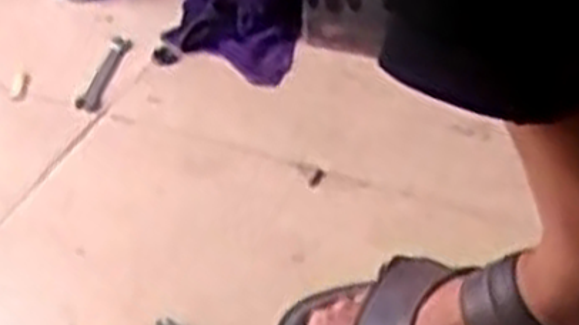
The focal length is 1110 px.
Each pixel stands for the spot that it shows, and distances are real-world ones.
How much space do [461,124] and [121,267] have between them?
1.079ft

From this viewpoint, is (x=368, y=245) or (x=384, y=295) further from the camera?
(x=368, y=245)

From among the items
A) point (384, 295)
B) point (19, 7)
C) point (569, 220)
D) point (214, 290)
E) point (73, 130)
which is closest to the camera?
point (569, 220)

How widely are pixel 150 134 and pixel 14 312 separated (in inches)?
9.27

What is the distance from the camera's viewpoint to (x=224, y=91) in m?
1.05

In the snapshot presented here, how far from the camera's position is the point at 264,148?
977 millimetres

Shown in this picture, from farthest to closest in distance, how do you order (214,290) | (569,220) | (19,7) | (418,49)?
(19,7) → (214,290) → (569,220) → (418,49)

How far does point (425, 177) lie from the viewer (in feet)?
3.06

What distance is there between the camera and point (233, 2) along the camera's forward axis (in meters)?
1.11

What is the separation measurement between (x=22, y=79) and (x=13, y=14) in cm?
11.0

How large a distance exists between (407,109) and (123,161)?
261mm

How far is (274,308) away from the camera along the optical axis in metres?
0.81

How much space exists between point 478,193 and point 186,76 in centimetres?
32.4

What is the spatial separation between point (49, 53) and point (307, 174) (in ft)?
1.10

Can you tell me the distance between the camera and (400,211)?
0.90 m

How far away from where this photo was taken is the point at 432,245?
0.86 meters

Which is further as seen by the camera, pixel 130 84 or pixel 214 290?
pixel 130 84

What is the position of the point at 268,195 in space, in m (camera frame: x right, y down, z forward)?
(-0.017, 0.028, 0.927)

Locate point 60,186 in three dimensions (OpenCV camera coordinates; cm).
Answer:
(-19.8, 2.0, 95.1)

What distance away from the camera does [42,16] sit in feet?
3.83

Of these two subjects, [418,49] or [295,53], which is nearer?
[418,49]

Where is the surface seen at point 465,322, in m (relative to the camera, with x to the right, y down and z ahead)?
(0.111, 0.101, 0.701)

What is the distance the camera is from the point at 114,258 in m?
0.87
